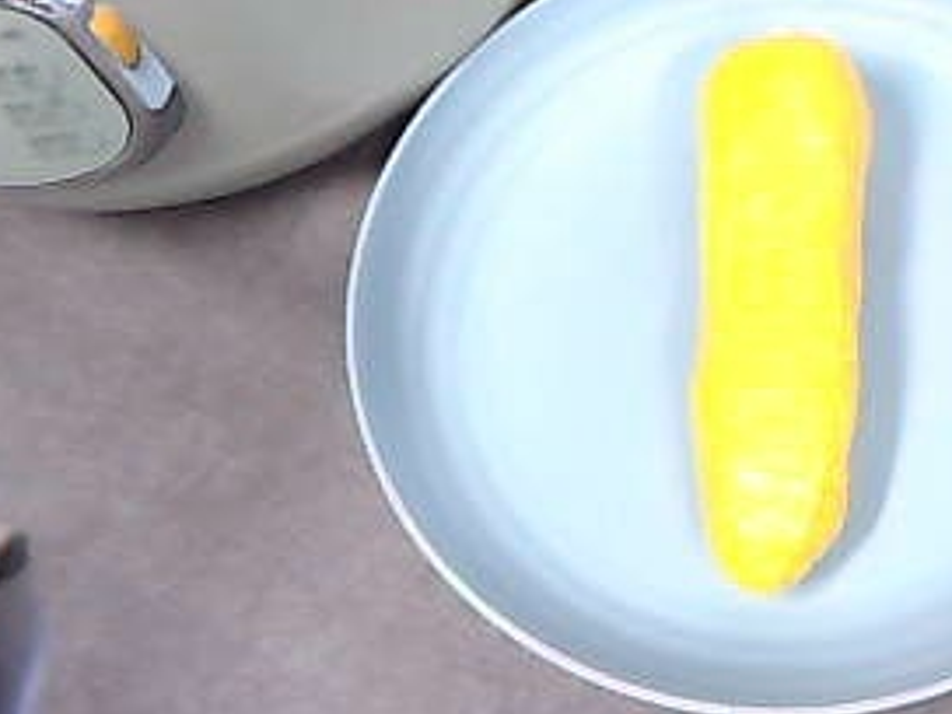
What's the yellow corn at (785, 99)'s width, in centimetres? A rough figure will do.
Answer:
About 3 centimetres, judging by the image.
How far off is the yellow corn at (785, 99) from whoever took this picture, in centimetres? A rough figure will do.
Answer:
That's 36 centimetres.
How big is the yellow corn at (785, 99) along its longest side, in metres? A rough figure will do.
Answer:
around 0.13 metres
